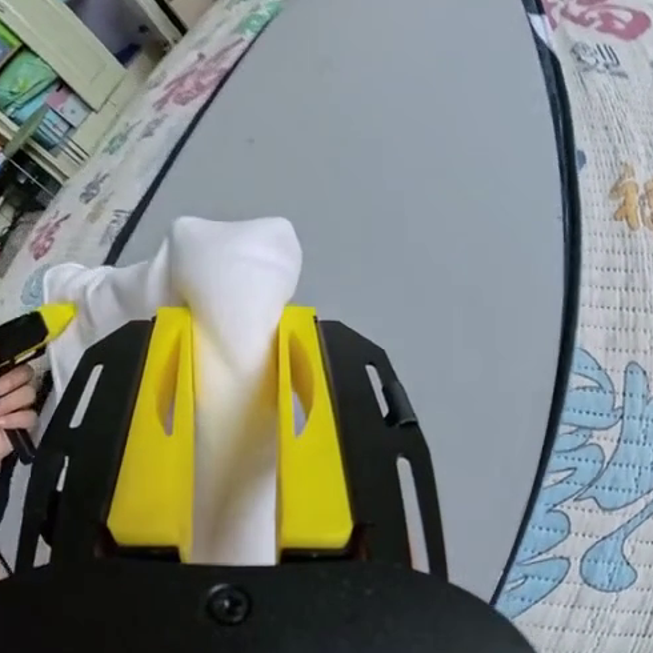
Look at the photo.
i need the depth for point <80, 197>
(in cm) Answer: Estimated at 65.6 centimetres.
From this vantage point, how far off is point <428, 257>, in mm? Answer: Around 279 millimetres.
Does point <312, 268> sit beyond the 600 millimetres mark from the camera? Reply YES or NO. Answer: NO
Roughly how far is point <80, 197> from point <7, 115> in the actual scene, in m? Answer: Approximately 2.138 metres.
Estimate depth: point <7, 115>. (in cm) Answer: It's about 162.4 centimetres away.
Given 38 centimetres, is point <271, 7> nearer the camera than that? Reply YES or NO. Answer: NO
